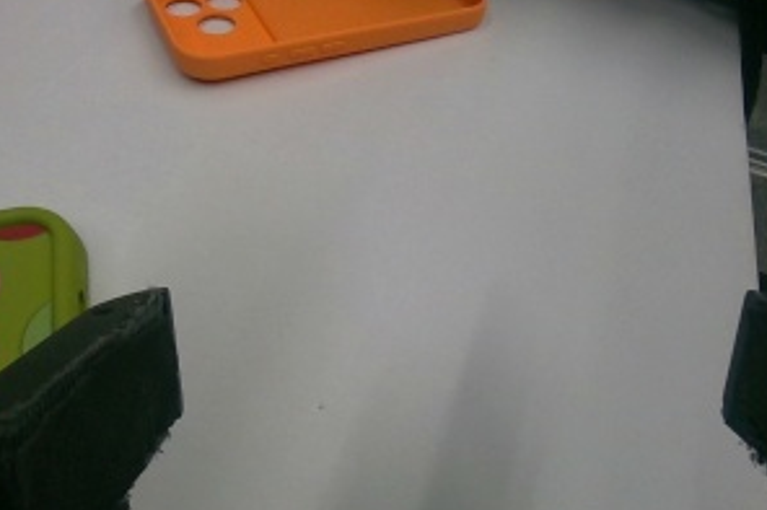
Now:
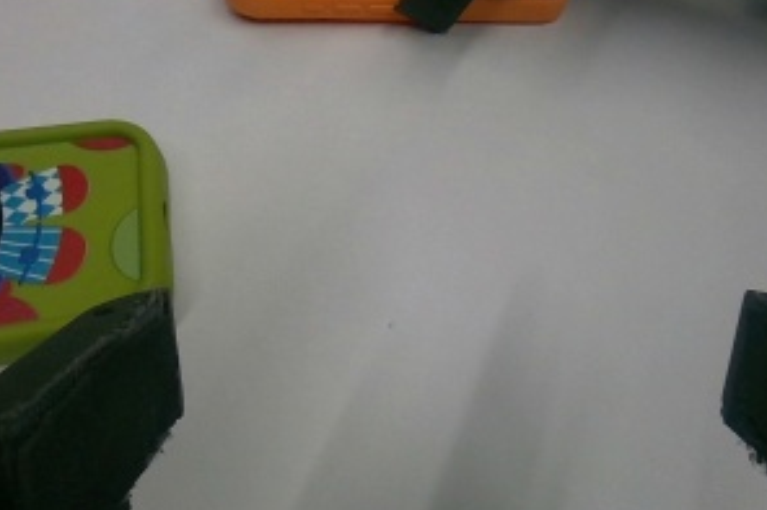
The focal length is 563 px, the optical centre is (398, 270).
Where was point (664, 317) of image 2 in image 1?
[598, 376]
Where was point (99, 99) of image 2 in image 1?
[16, 180]
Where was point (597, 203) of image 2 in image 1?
[529, 259]
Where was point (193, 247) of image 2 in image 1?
hidden
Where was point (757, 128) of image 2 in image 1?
[686, 170]
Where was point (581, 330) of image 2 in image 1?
[515, 397]
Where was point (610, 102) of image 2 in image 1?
[541, 152]
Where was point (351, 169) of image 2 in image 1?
[279, 240]
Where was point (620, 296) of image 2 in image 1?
[554, 357]
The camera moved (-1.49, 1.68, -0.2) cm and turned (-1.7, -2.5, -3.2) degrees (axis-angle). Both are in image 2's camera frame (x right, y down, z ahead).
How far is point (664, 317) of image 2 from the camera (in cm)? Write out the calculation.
In image 1: (598, 376)
Lens distortion: small
Corrected for the turn = (598, 376) rotated by (1.7, 2.5, 3.2) degrees = (619, 372)
Disparity in y = 372 - 317 = 55 px
Pixels from centre = 372 - 270 = 102 px
Depth = (focal length * move down - pixels from centre * move ahead) / disparity = (563 * 1.68 - 102 * (-0.2)) / 55 = (945.84 - (-20.4)) / 55 = 966.24 / 55 = 17.6 cm
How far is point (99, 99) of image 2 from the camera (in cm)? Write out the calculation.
In image 1: (16, 180)
Lens distortion: small
Corrected for the turn = (16, 180) rotated by (1.7, 2.5, 3.2) degrees = (55, 145)
Disparity in y = 145 - 99 = 46 px
Pixels from centre = 145 - 270 = -125 px
Depth = (focal length * move down - pixels from centre * move ahead) / disparity = (563 * 1.68 - (-125) * (-0.2)) / 46 = (945.84 - 25) / 46 = 920.84 / 46 = 20.0 cm
